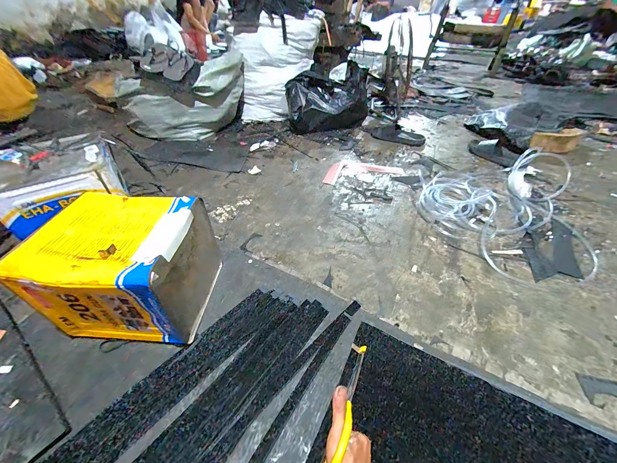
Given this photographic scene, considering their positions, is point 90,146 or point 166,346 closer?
point 166,346

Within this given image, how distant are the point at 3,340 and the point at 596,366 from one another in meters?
1.244

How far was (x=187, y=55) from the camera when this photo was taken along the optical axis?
1.227 meters

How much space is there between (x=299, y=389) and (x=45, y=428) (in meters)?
0.437

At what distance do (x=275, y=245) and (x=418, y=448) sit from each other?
56.8 centimetres

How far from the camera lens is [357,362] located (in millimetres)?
516

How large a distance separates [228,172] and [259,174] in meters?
0.140

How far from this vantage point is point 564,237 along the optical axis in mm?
860

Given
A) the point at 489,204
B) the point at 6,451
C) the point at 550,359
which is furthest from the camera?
the point at 489,204

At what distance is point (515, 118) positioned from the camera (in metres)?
1.330

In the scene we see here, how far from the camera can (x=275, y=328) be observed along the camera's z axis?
0.599 m

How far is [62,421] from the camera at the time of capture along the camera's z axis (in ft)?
1.497

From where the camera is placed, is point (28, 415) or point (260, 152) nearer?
point (28, 415)

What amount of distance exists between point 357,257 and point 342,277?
95mm

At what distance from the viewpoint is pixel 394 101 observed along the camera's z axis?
155.5 cm

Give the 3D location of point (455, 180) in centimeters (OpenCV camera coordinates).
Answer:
(61.6, -21.4, 109.8)

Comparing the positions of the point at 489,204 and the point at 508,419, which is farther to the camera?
the point at 489,204

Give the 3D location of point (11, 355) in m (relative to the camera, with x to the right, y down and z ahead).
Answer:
(-0.583, 0.243, 0.515)

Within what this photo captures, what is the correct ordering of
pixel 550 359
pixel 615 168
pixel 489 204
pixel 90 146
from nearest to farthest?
pixel 550 359, pixel 90 146, pixel 489 204, pixel 615 168

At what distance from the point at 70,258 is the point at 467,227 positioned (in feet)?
3.529

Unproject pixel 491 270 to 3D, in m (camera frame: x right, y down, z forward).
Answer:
(0.543, 0.114, 0.777)

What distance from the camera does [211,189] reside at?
101.0 centimetres

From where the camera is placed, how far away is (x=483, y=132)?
1400 mm
